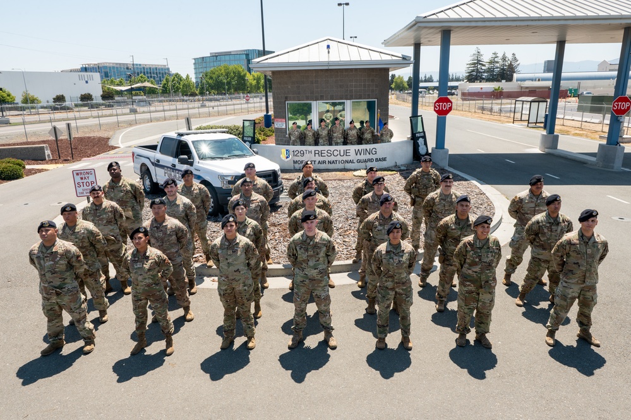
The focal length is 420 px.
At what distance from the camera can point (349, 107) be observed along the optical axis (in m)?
20.2

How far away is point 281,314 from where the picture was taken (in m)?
7.11

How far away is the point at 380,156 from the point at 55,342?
14.2 meters

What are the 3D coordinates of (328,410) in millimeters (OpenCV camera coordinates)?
(147, 2333, 4906)

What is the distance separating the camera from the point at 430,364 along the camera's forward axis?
18.7 ft

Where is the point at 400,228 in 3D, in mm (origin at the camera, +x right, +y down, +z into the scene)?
(1157, 259, 5754)

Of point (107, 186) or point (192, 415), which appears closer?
point (192, 415)

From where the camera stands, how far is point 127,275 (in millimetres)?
8023

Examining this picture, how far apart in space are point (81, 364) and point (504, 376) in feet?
18.7

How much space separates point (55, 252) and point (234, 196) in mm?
3500

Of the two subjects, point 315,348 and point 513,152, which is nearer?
point 315,348

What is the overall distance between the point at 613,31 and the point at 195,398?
2336 cm

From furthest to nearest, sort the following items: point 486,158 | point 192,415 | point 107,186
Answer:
point 486,158 > point 107,186 > point 192,415

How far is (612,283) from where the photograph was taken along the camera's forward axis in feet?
25.8

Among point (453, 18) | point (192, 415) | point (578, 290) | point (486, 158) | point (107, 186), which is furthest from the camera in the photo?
point (486, 158)

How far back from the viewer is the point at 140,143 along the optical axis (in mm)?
31375

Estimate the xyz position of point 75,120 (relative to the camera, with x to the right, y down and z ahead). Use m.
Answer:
(-25.63, -9.58, 44.97)

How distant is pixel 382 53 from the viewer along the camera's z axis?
1994cm

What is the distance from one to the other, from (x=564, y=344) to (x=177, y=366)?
18.0ft

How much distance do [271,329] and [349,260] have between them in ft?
9.18

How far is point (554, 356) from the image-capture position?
5793 mm

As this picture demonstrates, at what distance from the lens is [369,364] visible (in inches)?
225

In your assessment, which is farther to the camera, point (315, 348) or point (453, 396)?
point (315, 348)
